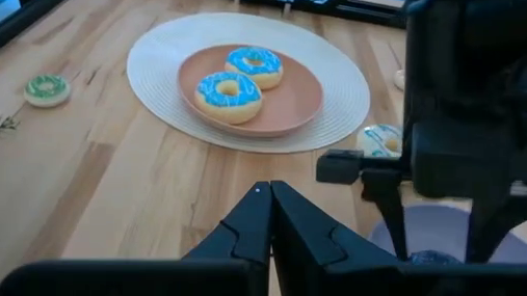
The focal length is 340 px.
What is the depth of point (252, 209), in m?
0.083
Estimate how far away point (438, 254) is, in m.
0.313
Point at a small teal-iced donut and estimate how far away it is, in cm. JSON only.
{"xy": [254, 61], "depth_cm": 48.0}
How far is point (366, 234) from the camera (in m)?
0.332
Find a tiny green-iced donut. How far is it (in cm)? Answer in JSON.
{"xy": [48, 87], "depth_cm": 40.2}
